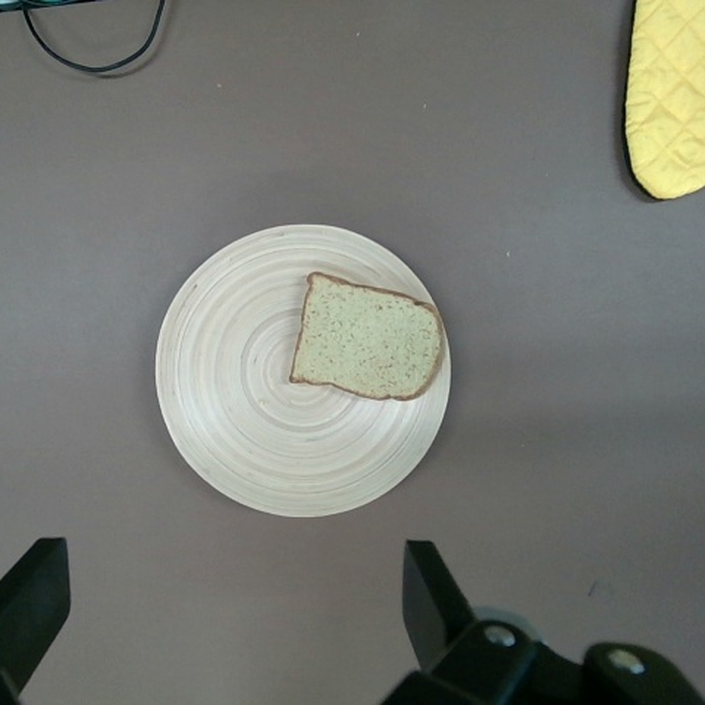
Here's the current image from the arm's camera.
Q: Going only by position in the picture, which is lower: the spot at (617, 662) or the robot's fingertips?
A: the spot at (617, 662)
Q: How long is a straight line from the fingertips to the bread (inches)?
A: about 16.8 inches
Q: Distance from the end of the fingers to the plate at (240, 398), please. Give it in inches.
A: about 17.6 inches
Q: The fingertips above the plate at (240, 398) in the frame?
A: no
